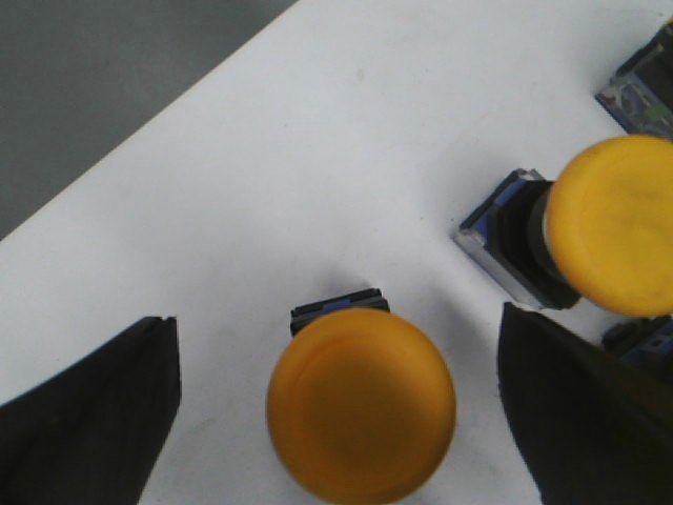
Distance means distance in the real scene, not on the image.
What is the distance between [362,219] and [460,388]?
0.067m

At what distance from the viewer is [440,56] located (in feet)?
0.617

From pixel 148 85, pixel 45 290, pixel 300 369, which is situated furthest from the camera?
pixel 148 85

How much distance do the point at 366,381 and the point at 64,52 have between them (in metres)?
1.057

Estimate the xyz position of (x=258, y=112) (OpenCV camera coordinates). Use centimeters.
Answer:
(-2.8, -4.2, 18.5)

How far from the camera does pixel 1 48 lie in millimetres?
950

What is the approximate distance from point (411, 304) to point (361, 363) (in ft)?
0.261

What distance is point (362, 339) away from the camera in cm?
10.4

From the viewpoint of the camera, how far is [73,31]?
96.3cm

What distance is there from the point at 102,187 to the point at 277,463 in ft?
0.367

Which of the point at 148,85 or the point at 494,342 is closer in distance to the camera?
the point at 494,342

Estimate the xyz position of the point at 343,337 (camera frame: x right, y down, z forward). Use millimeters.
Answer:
(1, 22, 105)

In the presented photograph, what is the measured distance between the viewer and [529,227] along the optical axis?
0.137 m

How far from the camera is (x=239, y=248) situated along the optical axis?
0.181 m

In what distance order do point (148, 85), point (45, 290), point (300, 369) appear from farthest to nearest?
point (148, 85) > point (45, 290) > point (300, 369)

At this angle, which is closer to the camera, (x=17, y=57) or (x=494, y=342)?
(x=494, y=342)

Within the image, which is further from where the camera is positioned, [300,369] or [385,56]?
[385,56]

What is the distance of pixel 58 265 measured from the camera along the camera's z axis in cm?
17.9

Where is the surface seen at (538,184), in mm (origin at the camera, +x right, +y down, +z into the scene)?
(58, -13, 149)

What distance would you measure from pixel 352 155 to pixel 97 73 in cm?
92.7

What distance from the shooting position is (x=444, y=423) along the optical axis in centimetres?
10.3

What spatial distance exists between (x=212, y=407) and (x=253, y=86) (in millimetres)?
113

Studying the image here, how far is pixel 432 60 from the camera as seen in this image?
188mm
